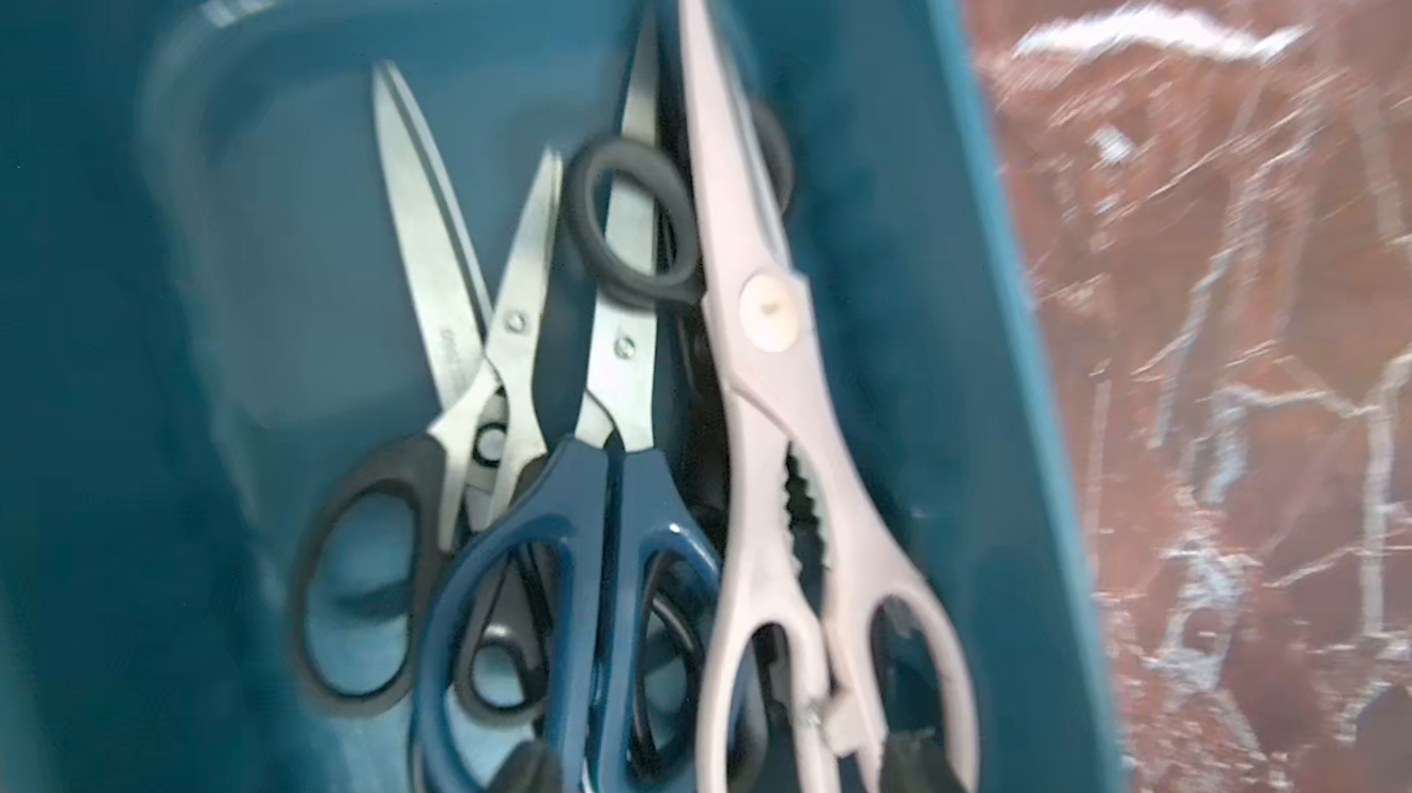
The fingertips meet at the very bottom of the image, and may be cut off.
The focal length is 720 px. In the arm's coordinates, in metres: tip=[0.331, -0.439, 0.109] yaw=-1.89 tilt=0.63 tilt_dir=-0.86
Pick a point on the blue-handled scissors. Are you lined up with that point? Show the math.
Blue-handled scissors: at (610, 522)
Where the gripper would land if it went straight down: (625, 640)
Error right in the image ≈ -0.002 m
Error up in the image ≈ 0.022 m
Image right, in the arm's axes = (cos(yaw), sin(yaw)) = (cos(-1.89), sin(-1.89)) = (-0.314, -0.949)
Image up, in the arm's axes = (-sin(yaw), cos(yaw)) = (0.949, -0.314)
Move = error right · image right + error up · image up = -0.002 · (-0.314, -0.949) + 0.022 · (0.949, -0.314) = (0.022, -0.005) m
Target = tip + move = (0.331, -0.439) + (0.022, -0.005) = (0.353, -0.444) m
Length of the move = √(0.022² + (-0.005)²) = 0.023 m
Lined up (within 0.02 m)? 0.023 ≥ 0.02, so no
